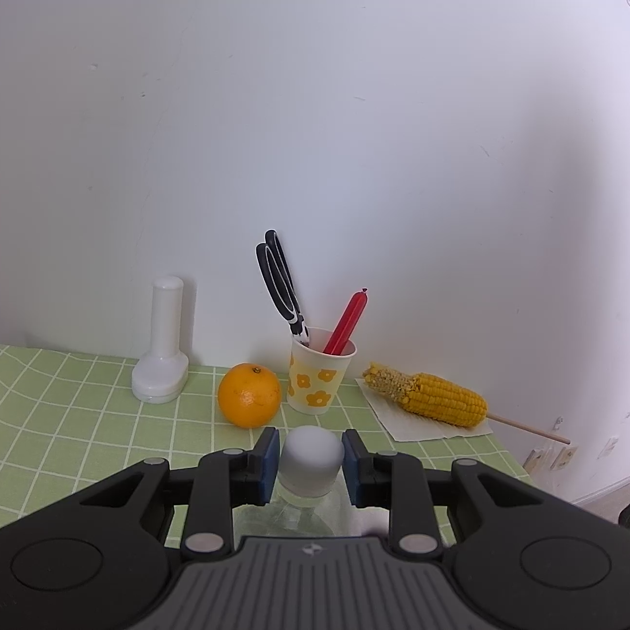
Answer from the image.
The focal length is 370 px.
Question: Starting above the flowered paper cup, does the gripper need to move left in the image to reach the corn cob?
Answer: no

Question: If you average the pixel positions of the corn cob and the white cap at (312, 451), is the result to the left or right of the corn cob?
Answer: left

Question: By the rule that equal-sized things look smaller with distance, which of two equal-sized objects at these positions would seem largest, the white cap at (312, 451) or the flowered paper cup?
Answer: the white cap

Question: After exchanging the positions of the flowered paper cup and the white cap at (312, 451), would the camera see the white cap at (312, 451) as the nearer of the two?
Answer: no

